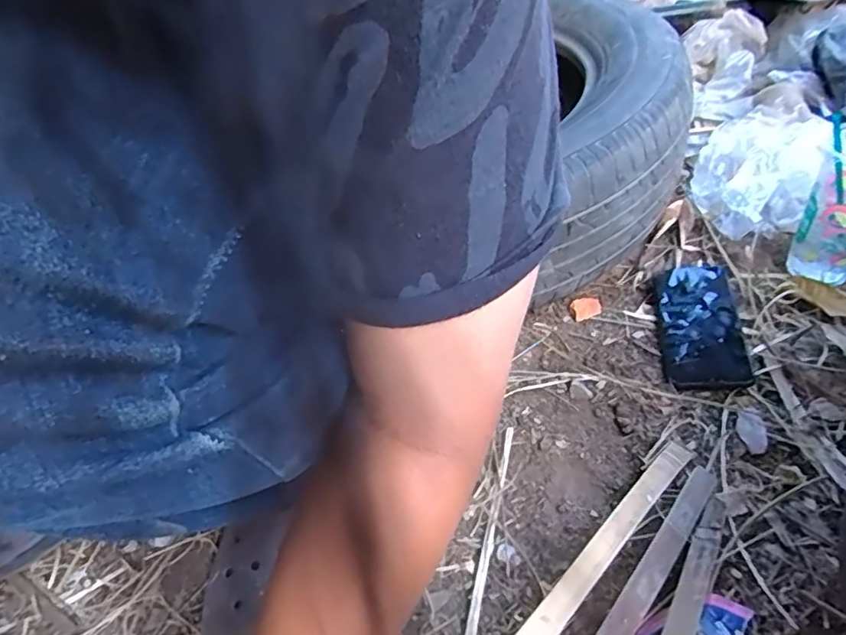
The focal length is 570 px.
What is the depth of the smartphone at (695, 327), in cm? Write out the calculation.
Opposite edges: (690, 265), (710, 390)
True size across the view ≈ 13.0 cm
Apparent size = √((710 − 690)² + (390 − 265)²) = 127 px
Depth = focal length × true size ÷ apparent size = 570 × 13.0 ÷ 127 = 58.3 cm
